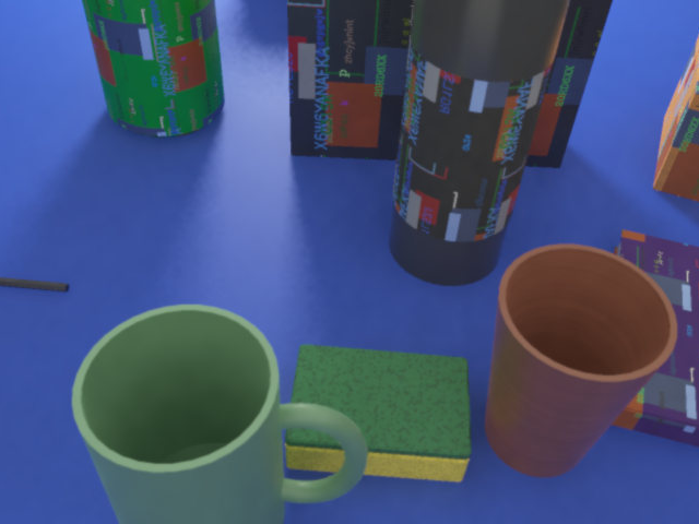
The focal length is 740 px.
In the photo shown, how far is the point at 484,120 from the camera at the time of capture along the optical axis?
373 millimetres

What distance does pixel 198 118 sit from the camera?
0.55m

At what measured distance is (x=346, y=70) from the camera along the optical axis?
0.49 meters

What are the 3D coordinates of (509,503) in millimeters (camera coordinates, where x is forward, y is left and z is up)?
(365, -80, -121)

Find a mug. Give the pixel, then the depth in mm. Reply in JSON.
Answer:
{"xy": [193, 411], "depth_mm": 356}

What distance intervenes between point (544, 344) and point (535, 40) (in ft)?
0.51

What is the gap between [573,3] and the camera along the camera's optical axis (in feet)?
1.50

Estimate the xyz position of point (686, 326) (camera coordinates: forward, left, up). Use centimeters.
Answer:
(42.7, -20.0, -3.9)

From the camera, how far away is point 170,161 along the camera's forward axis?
53.8cm

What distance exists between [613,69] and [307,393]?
454 mm

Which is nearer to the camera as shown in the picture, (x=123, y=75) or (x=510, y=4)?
(x=510, y=4)

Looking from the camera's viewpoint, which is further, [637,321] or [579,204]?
[579,204]

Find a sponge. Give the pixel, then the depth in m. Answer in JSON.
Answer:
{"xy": [388, 411], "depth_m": 0.366}

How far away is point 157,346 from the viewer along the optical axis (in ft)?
1.03

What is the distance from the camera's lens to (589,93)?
62.7 cm

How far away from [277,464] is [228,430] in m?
0.07

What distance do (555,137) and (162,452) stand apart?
1.135 ft

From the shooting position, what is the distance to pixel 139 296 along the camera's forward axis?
0.45 metres

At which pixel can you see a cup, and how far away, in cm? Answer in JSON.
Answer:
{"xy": [579, 332], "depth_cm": 37.4}

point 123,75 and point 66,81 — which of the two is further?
point 66,81
